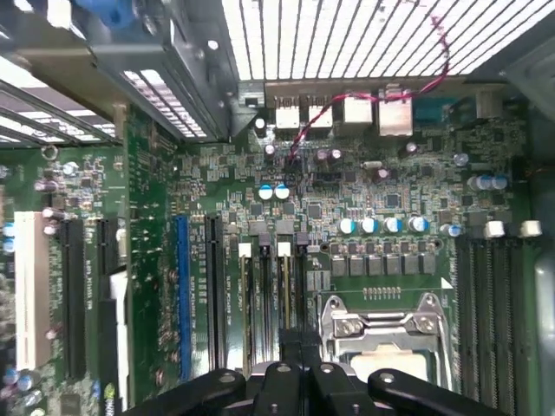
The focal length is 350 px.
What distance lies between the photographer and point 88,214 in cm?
20.0

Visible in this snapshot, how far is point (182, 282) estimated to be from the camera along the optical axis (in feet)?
0.635

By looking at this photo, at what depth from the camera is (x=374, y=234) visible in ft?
0.658

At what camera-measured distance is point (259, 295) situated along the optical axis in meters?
0.197

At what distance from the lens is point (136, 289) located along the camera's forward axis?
0.132 m

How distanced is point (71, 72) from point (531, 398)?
274 mm

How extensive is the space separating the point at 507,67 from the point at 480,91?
2.6 cm

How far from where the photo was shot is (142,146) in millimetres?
144

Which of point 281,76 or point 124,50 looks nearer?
point 124,50

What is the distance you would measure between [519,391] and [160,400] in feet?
0.689

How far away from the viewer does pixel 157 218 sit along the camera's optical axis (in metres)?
0.156

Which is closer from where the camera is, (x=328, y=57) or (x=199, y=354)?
(x=328, y=57)

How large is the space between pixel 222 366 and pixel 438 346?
4.90 inches

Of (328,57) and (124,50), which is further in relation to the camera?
(328,57)

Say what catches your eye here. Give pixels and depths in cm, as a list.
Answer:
- motherboard (381, 185): 20.1 cm

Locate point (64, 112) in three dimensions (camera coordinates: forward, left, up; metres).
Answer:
(0.146, 0.091, 0.043)

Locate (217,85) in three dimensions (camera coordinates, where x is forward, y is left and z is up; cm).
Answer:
(16.1, 2.8, 6.0)

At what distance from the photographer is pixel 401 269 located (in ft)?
0.651
